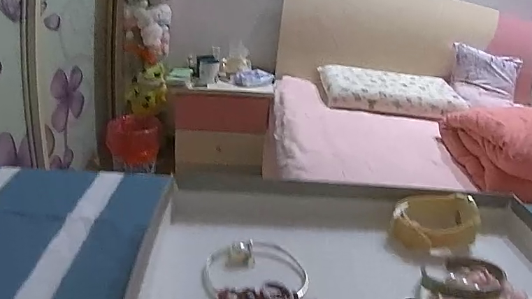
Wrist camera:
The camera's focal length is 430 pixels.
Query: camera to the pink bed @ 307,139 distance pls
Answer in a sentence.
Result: The distance from the camera to the pink bed @ 307,139 is 1.440 metres.
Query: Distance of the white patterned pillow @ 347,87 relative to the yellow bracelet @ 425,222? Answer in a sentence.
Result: The direct distance between the yellow bracelet @ 425,222 and the white patterned pillow @ 347,87 works out to 1.521 metres.
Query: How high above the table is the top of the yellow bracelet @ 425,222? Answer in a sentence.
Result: The top of the yellow bracelet @ 425,222 is 0.036 metres above the table.
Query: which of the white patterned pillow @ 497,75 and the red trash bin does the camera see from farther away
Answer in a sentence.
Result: As for the white patterned pillow @ 497,75 and the red trash bin, the farther away is the white patterned pillow.
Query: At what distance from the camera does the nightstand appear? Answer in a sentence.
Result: Along the camera's viewing axis, the nightstand is 1.916 metres out.
